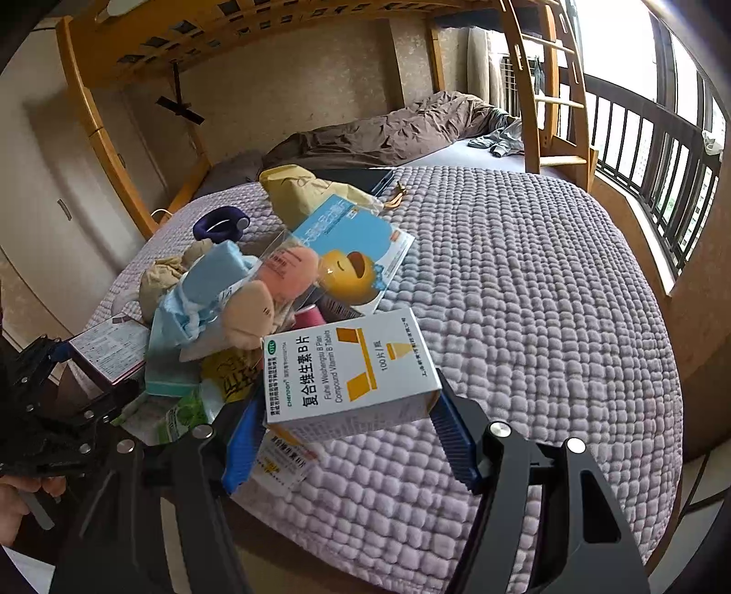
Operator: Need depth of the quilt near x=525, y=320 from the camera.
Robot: about 0.174 m
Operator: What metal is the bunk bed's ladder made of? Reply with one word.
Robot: Wood
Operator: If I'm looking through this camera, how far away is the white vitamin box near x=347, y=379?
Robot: about 0.096 m
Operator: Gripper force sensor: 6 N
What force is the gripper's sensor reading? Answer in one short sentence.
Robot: The gripper force sensor reads 6 N.
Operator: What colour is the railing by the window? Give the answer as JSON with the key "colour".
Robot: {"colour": "black"}
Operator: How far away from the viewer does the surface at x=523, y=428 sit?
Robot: about 0.130 m
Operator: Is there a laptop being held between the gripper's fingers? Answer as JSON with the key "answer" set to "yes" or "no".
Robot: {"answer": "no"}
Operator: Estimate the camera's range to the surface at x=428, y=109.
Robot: about 1.702 m
